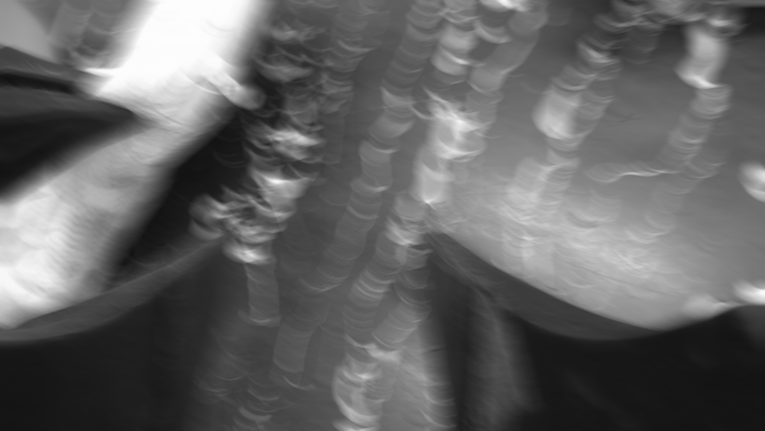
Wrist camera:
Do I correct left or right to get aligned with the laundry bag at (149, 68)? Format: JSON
{"estimate": "left"}
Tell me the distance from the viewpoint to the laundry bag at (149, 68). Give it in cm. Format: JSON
{"estimate_cm": 16.9}
